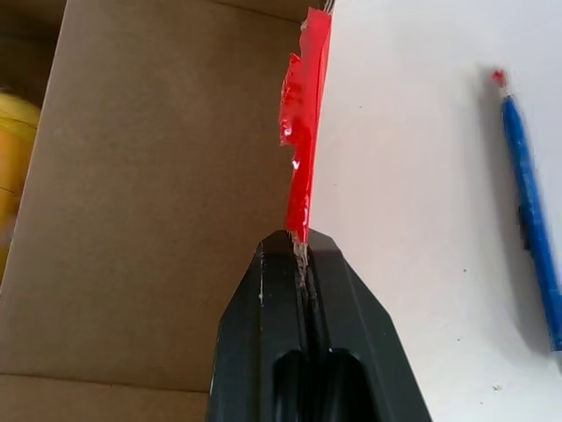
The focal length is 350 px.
Operator: Which is nearer to the camera, would you say: the surface at (305, 309) or the surface at (28, 185)?
Robot: surface at (305, 309)
Operator: Which is nearer to the camera, would you say: the blue cutter at (532, 216) or the surface at (54, 121)?
Robot: surface at (54, 121)
Operator: Which is nearer to the camera, would you say: the surface at (69, 74) or the surface at (313, 408)?
Robot: surface at (313, 408)
